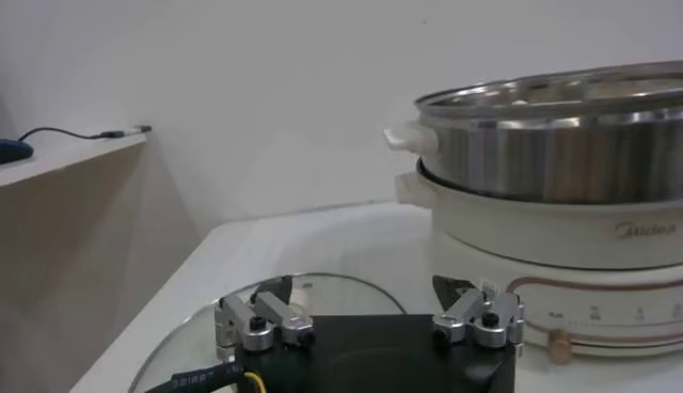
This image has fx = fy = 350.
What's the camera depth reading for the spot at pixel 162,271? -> 78.7 centimetres
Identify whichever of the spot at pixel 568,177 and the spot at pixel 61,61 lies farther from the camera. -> the spot at pixel 61,61
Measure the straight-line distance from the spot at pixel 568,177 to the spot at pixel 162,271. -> 80.5 centimetres
